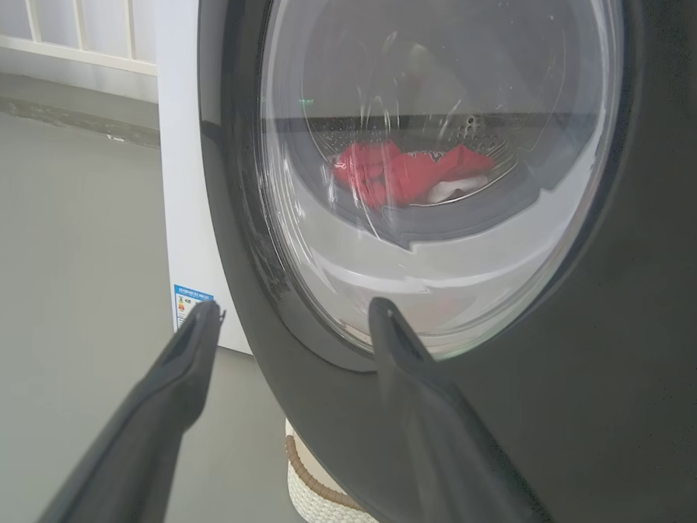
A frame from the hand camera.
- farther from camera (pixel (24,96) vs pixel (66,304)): Pixel (24,96)
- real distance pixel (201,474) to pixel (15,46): 140.1 centimetres
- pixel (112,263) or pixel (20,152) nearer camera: Pixel (112,263)
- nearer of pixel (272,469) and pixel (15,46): Pixel (272,469)
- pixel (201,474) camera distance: 48.0 centimetres
